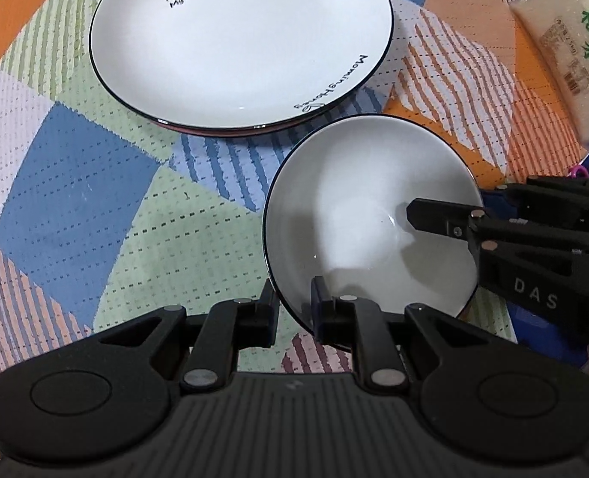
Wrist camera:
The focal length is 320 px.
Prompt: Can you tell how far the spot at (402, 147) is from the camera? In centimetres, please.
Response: approx. 16.1 centimetres

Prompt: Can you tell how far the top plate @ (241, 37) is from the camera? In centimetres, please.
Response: approx. 18.5 centimetres

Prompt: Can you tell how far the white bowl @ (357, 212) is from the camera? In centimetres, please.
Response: approx. 17.6 centimetres

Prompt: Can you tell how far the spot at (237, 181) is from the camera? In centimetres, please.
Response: approx. 19.9 centimetres

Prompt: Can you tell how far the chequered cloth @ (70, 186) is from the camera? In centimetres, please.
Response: approx. 18.4 centimetres

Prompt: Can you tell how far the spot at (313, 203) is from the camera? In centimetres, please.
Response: approx. 16.7 centimetres

